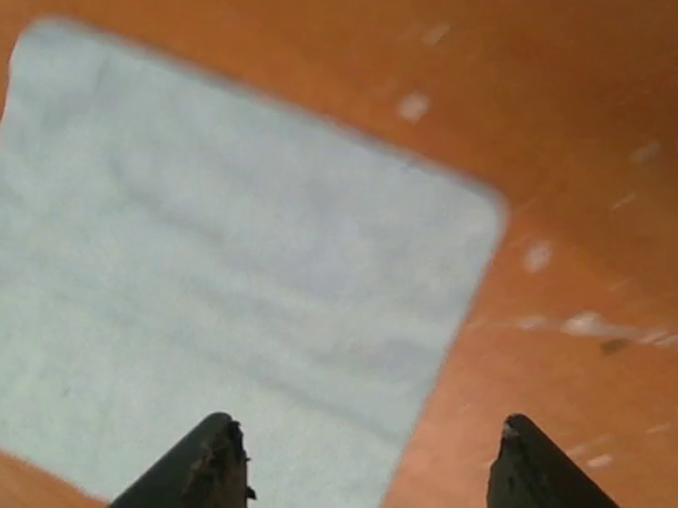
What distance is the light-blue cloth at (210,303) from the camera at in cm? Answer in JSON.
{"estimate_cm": 18.2}
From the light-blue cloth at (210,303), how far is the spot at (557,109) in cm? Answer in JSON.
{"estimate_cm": 10.4}
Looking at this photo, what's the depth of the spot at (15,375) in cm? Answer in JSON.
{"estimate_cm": 20.3}
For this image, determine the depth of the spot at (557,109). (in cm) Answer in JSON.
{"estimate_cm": 15.1}
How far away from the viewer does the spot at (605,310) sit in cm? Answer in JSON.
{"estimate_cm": 16.0}
